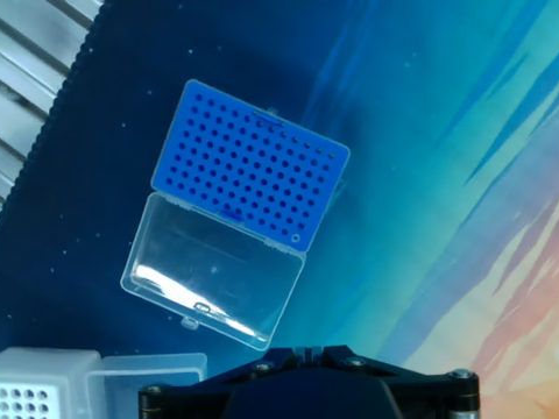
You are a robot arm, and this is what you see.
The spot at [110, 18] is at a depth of 410 mm.
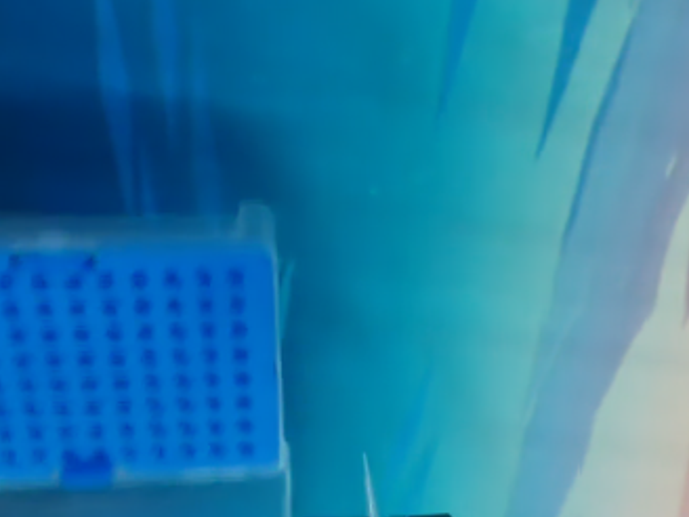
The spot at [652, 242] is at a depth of 315 mm.
